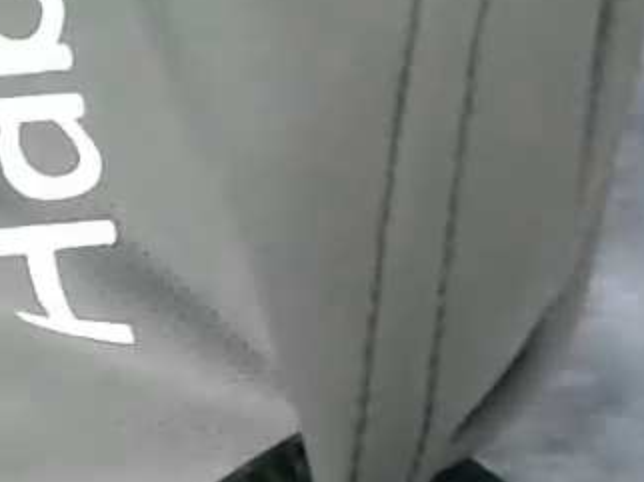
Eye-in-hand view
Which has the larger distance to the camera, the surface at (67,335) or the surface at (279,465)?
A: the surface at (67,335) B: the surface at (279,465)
A: the surface at (67,335)
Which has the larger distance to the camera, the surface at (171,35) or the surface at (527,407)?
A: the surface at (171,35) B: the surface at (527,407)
B: the surface at (527,407)
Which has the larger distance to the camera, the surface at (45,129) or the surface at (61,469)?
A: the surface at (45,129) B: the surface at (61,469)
B: the surface at (61,469)
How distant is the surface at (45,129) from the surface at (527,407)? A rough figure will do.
3 inches
